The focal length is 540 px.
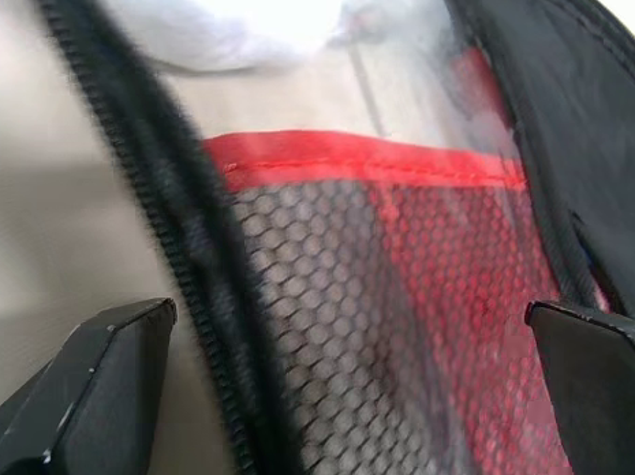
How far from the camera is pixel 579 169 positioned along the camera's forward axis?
0.205 m

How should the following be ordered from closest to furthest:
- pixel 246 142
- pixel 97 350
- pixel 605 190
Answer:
1. pixel 97 350
2. pixel 246 142
3. pixel 605 190

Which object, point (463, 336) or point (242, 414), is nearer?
point (242, 414)

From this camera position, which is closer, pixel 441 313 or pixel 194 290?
pixel 194 290

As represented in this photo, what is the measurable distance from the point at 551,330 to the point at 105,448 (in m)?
0.076

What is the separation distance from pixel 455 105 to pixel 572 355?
0.343ft

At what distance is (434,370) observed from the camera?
0.375 ft

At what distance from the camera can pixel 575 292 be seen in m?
0.154

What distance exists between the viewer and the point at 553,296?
146mm

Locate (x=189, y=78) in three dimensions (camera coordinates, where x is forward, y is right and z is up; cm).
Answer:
(12.7, -3.0, 3.7)

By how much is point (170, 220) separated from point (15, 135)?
4.8cm

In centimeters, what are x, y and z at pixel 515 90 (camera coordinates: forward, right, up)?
(18.8, 6.8, 5.0)

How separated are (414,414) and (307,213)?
0.046m

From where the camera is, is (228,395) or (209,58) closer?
(228,395)

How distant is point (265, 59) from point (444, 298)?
76mm

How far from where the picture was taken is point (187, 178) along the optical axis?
0.083m

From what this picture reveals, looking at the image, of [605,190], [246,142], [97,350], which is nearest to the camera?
[97,350]

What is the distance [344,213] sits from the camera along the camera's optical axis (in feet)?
0.370

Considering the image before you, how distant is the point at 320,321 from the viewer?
0.100 metres

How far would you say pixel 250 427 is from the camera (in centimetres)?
7.9

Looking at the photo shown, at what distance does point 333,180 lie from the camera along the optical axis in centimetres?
11.3

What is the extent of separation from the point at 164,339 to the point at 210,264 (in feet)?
0.055

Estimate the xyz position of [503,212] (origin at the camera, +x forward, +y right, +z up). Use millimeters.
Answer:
(149, 51, 7)
